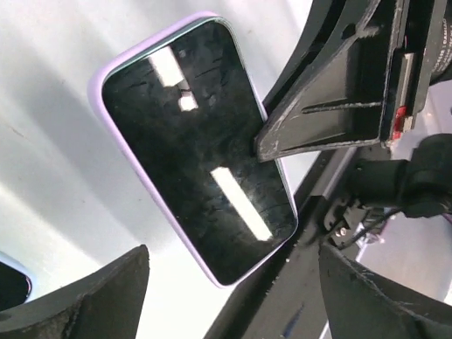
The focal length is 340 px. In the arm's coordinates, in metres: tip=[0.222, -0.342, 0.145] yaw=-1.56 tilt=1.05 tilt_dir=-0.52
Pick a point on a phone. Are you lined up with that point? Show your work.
Phone: pixel (194, 148)
Spot straight below the gripper: (111, 233)
Error right in the image ≈ 0.004 m
Error up in the image ≈ 0.050 m
Image right, in the arm's axes = (cos(yaw), sin(yaw)) = (cos(-1.56), sin(-1.56)) = (0.011, -1.000)
Image up, in the arm's axes = (-sin(yaw), cos(yaw)) = (1.000, 0.011)
Move = error right · image right + error up · image up = 0.004 · (0.011, -1.000) + 0.050 · (1.000, 0.011) = (0.050, -0.003) m
Target = tip + move = (0.222, -0.342) + (0.050, -0.003) = (0.272, -0.345) m
Distance to move = √(0.050² + (-0.003)²) = 0.050 m
Lined up (within 0.02 m)? 0.050 ≥ 0.02, so no
